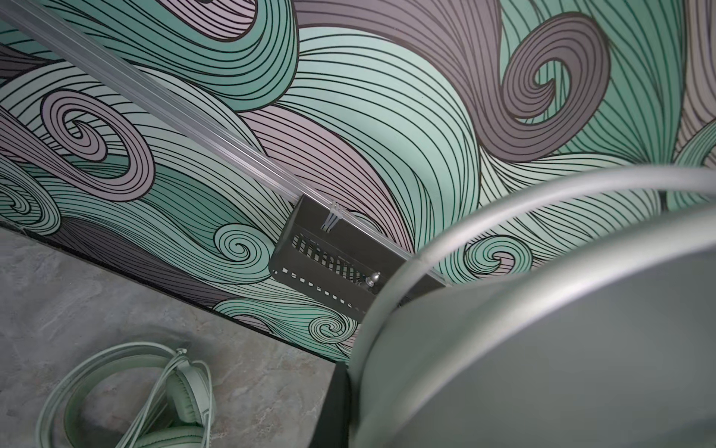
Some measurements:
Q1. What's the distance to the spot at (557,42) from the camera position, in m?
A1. Approx. 0.321 metres.

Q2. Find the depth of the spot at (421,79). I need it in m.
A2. Approx. 0.348 metres.

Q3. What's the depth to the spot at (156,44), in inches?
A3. Approx. 13.2 inches.

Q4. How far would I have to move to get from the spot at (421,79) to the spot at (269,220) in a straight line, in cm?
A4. Approx. 34.5 centimetres.

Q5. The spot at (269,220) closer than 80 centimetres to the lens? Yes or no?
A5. Yes.

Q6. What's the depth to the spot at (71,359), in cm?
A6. Approx. 41.2 centimetres.

